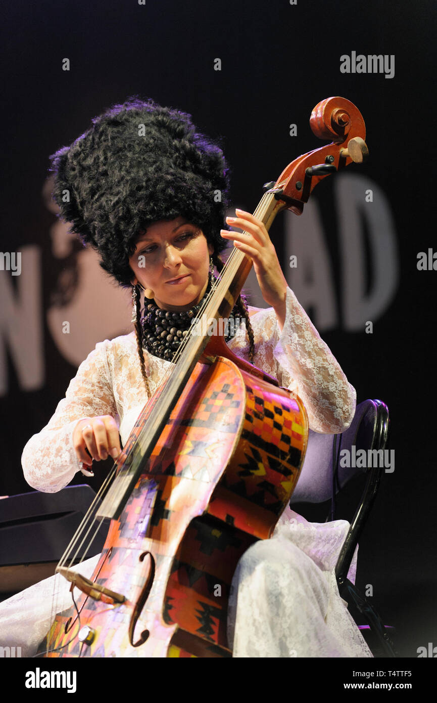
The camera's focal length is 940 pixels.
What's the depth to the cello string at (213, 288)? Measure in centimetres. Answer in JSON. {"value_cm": 147.6}
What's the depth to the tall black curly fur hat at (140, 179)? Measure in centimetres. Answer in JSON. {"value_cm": 158.4}
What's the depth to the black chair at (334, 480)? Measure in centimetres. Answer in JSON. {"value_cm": 166.6}
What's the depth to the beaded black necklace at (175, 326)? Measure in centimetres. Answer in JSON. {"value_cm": 160.7}
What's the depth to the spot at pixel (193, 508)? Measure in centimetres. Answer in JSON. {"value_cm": 128.8}
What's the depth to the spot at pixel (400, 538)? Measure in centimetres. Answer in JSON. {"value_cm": 196.8}
